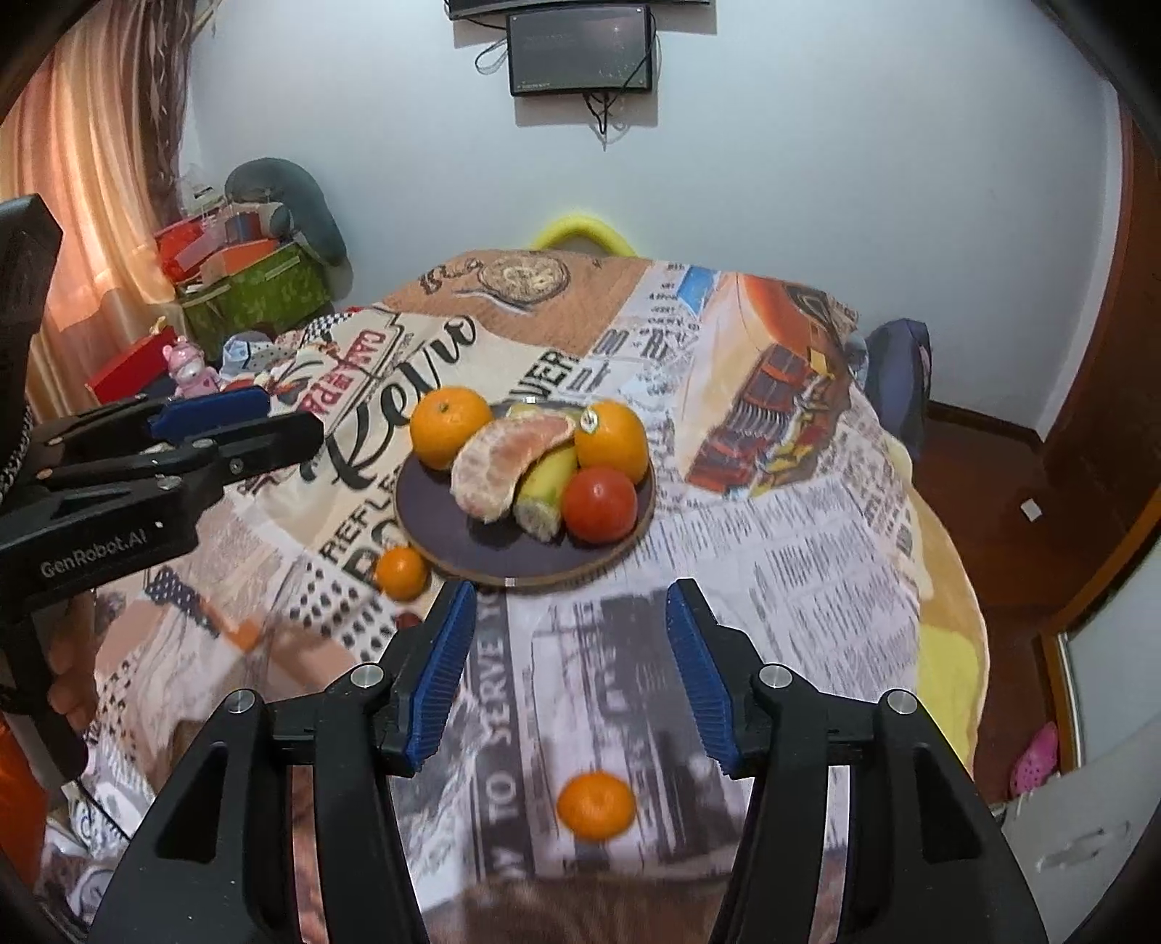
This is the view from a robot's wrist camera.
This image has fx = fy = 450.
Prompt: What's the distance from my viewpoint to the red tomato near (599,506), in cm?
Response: 27.7 cm from the camera.

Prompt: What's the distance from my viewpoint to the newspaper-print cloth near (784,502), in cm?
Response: 32.3 cm from the camera.

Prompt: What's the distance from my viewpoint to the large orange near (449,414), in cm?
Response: 32.1 cm from the camera.

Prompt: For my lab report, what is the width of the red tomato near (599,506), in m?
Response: 0.047 m

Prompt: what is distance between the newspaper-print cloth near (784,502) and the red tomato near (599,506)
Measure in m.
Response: Around 0.157 m, point to point.

